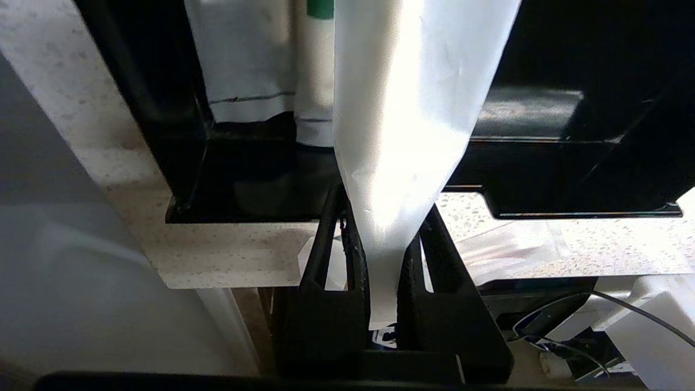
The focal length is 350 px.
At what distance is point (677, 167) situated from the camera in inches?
5.63

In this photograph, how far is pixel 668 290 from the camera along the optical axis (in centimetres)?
40.7

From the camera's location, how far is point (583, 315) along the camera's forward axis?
427 mm

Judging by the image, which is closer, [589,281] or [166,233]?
[166,233]

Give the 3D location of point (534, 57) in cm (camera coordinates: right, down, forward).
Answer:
(7.4, -5.7, 14.0)

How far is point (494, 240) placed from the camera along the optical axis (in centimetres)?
24.9

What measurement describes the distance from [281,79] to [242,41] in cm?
1.8

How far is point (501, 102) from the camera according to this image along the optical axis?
153mm

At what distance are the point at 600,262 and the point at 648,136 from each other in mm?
182

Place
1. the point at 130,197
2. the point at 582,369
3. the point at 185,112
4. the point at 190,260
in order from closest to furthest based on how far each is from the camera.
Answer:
the point at 185,112 < the point at 130,197 < the point at 190,260 < the point at 582,369

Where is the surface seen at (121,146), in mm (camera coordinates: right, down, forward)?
(-107, -25, 168)

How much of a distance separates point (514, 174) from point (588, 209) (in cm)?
3.1

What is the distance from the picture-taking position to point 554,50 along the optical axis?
0.14 meters

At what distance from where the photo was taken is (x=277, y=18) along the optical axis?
0.11 metres

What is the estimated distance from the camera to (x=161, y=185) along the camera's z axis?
191mm

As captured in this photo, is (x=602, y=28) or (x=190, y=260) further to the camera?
(x=190, y=260)

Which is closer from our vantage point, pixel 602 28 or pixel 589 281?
pixel 602 28

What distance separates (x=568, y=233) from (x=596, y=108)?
130 millimetres

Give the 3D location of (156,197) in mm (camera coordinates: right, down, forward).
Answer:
(-106, -1, 197)

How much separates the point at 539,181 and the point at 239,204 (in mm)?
124

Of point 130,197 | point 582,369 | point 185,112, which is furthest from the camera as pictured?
point 582,369

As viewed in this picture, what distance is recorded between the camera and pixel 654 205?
0.14 meters

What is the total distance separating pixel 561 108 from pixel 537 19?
4.5 cm
